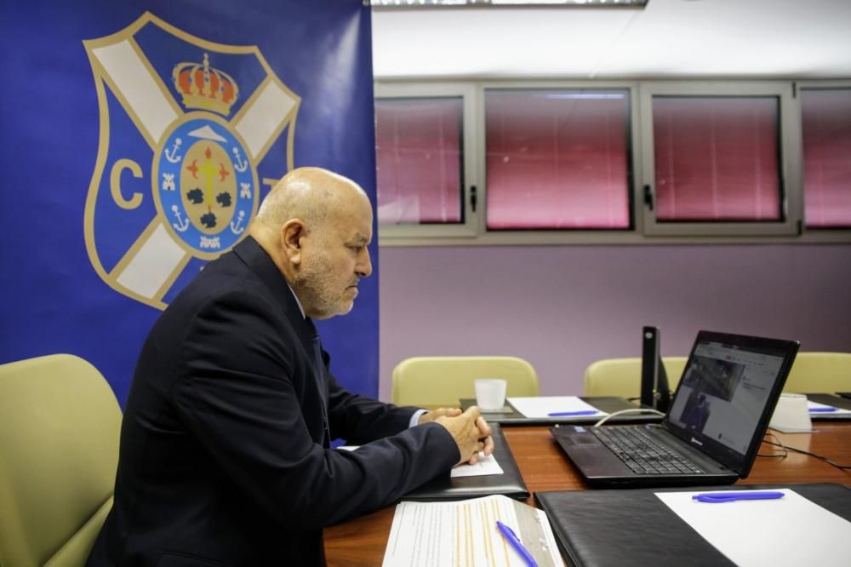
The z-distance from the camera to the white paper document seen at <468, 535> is 31 in.
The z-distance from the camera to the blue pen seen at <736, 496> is 35 in.
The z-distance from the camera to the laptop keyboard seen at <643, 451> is 43 in.
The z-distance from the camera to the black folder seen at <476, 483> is 37 in.
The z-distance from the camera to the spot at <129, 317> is 62 in.
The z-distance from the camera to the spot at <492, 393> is 60 in.
